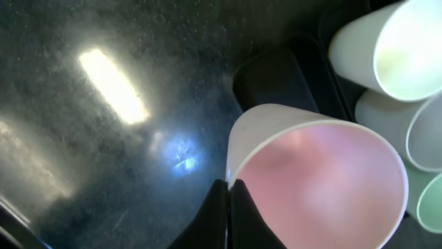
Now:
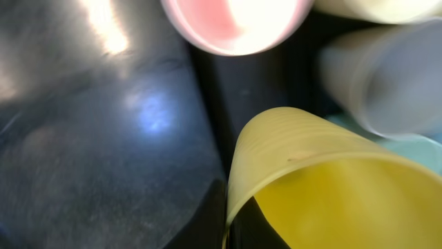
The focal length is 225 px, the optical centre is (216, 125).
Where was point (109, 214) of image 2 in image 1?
out of view
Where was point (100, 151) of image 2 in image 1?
hidden
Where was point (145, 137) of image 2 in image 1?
hidden
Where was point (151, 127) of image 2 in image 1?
hidden
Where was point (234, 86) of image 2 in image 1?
hidden
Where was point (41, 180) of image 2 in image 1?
out of view
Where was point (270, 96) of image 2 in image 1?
hidden
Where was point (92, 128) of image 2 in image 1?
[184, 209]
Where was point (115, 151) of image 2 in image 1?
hidden
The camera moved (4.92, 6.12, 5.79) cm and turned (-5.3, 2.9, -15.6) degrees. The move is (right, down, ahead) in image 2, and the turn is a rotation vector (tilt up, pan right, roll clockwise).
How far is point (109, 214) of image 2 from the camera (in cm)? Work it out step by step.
In image 1: out of view, so can't triangulate
Estimated depth ≈ 27.3 cm
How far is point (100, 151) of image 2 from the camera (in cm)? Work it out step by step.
In image 1: hidden, so can't triangulate
Estimated depth ≈ 24.0 cm
